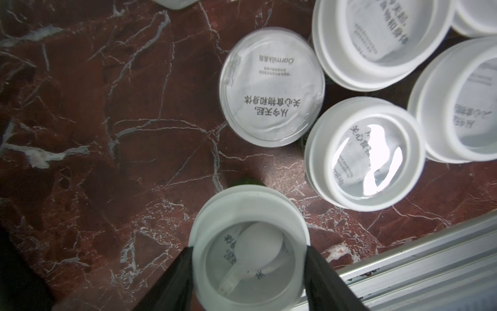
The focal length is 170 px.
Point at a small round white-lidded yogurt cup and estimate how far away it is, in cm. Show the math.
Location: (271, 79)
Endpoints: (222, 111), (319, 64)
Apparent size = √((319 − 222)² + (111 − 64)²) = 108 px
Physical size ≈ 7.0 cm
Depth = focal length × physical size / apparent size = 170 × 7.0 / 108 = 11.0 cm
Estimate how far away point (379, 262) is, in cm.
21.3
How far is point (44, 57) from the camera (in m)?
0.164
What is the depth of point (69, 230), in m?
0.199
